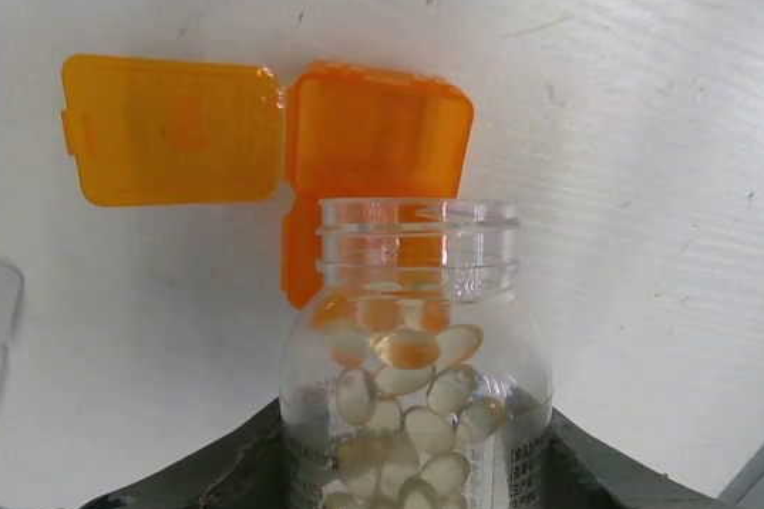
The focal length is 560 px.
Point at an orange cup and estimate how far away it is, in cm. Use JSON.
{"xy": [376, 125], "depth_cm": 12.0}
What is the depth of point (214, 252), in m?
0.157
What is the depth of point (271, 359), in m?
0.180
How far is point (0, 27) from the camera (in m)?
0.123
